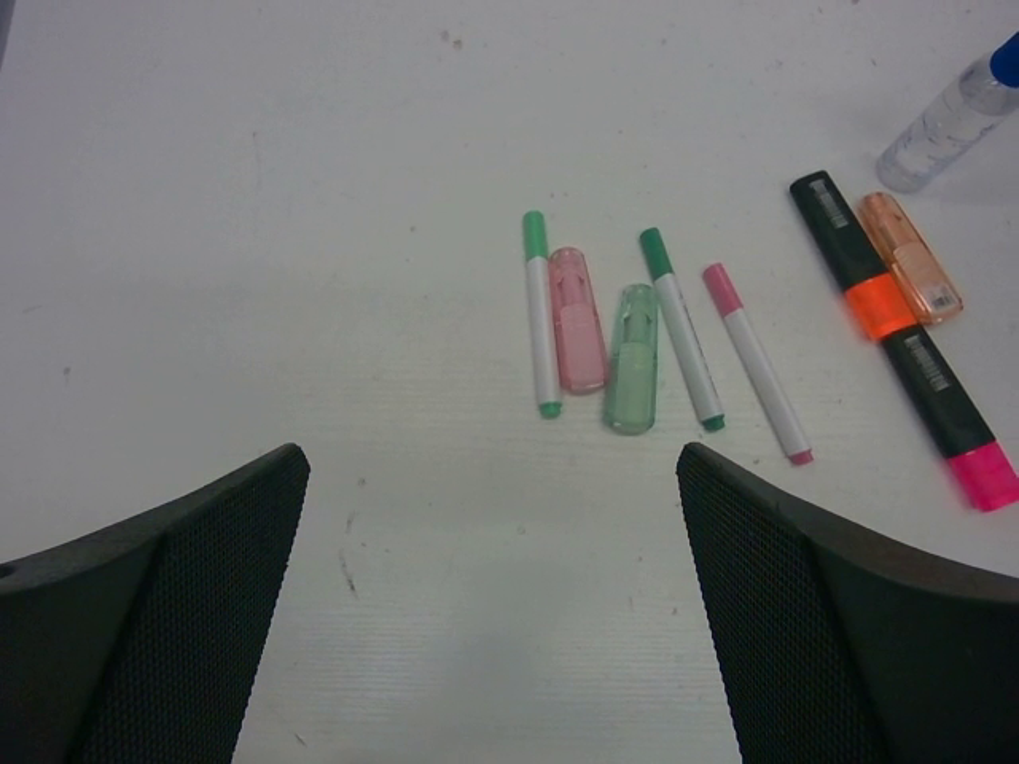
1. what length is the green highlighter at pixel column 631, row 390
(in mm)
85 mm
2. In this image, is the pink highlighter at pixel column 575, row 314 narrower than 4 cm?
yep
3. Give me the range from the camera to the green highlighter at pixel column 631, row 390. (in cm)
34.1 cm
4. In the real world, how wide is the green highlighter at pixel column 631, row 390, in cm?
2.5 cm
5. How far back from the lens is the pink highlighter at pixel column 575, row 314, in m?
0.351 m
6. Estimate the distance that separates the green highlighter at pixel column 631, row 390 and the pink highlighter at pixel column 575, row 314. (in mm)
53 mm
